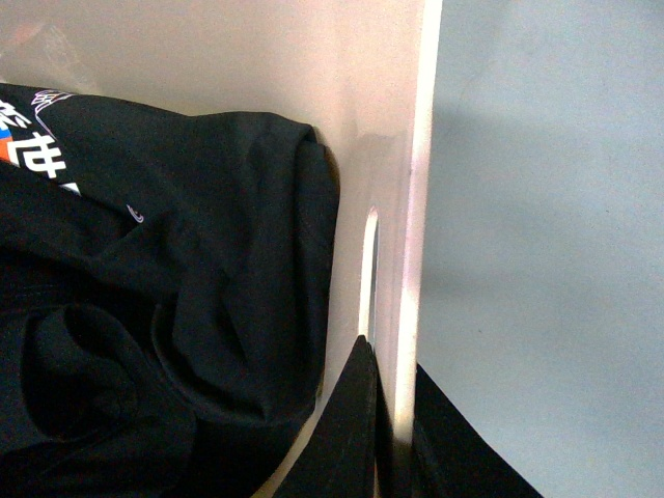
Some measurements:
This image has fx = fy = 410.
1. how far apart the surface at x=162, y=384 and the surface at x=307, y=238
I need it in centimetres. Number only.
11.0
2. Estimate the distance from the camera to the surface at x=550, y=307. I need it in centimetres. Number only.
36.2
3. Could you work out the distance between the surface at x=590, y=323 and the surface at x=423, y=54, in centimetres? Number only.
37.2
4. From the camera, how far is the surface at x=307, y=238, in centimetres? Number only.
20.9
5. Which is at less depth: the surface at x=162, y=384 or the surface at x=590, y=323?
surface at x=162, y=384
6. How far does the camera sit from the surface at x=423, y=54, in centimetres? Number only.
7.3
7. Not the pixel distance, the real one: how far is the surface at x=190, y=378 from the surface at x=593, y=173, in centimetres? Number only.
38.3
